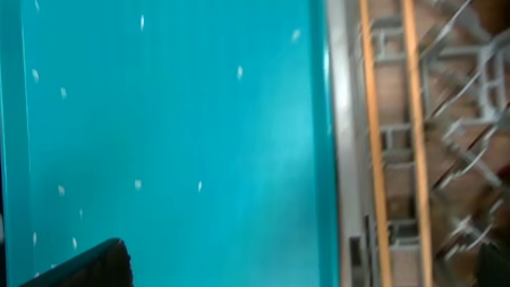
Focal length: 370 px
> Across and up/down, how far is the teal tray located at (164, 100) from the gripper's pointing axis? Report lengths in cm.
left by 12.1 cm, down by 4.0 cm
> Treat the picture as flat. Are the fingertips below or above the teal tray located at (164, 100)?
below
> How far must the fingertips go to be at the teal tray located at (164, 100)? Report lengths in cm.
25.8 cm
